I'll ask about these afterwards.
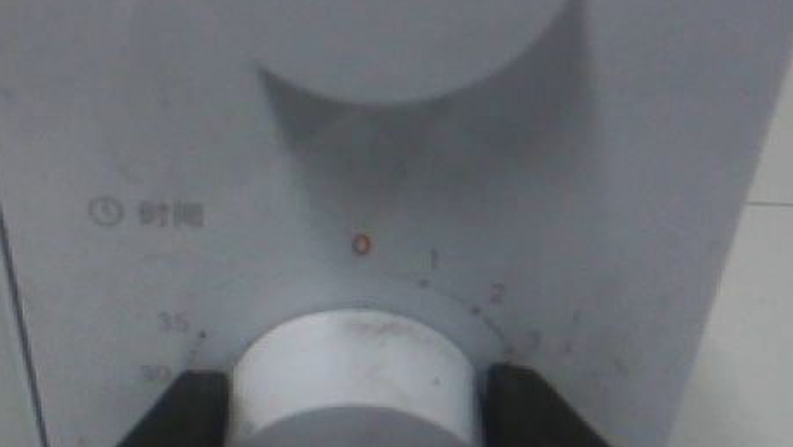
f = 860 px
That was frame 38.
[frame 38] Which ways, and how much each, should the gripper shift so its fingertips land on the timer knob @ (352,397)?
Left: 0.0cm; up: 1.4cm; back: 1.3cm.
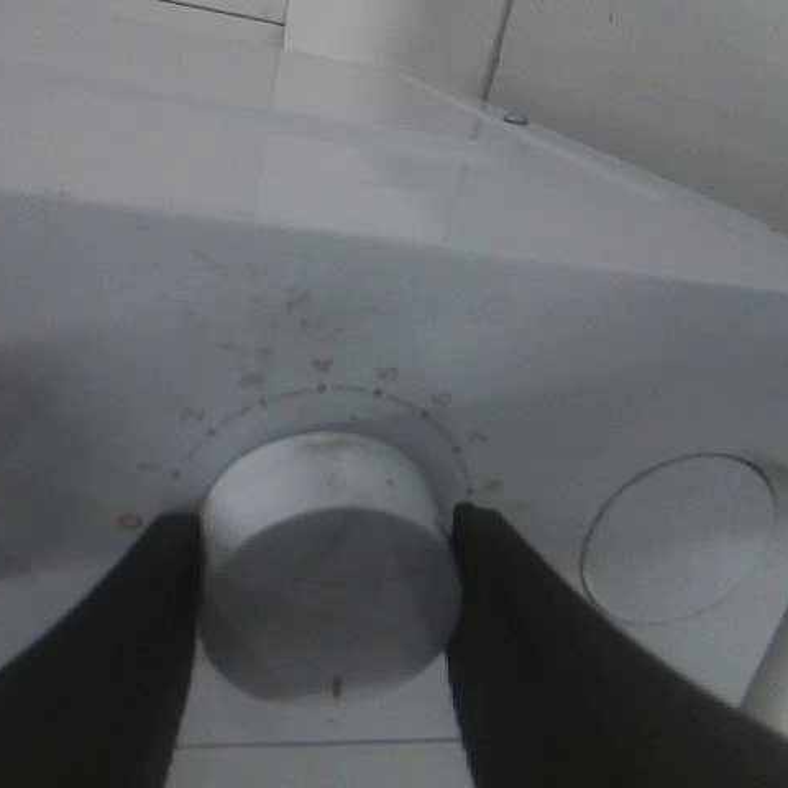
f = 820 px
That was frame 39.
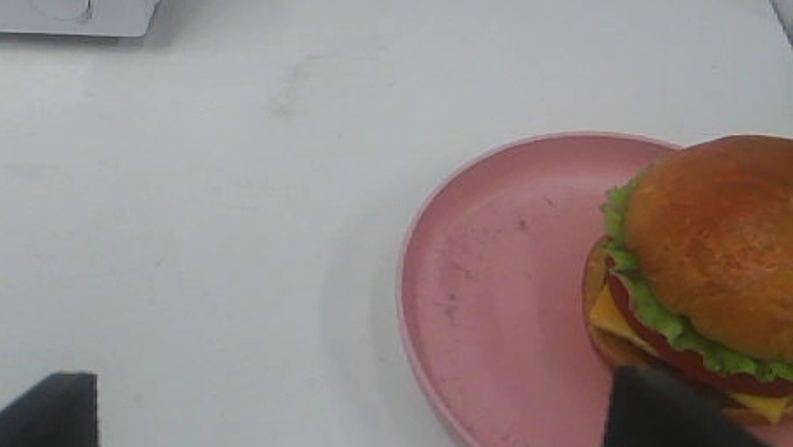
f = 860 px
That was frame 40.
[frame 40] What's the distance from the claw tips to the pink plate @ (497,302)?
29.3cm.
